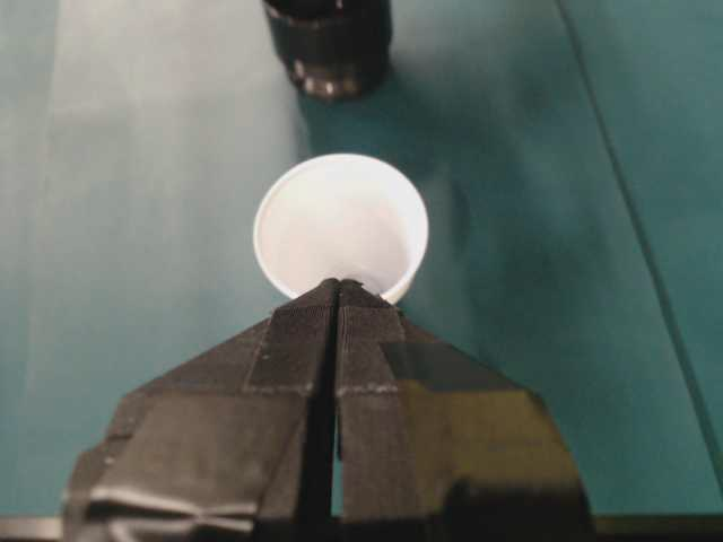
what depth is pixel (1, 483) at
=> Depth: 35.1 cm.
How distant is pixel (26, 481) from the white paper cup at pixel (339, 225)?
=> It comes to 20.4 cm.
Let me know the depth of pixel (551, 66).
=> 43.3 cm, roughly.
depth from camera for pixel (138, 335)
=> About 37.9 cm.
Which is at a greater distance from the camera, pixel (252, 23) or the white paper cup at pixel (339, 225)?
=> The more distant is pixel (252, 23).
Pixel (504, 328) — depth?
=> Maybe 36.3 cm.
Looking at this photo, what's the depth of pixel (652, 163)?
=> About 39.8 cm from the camera.
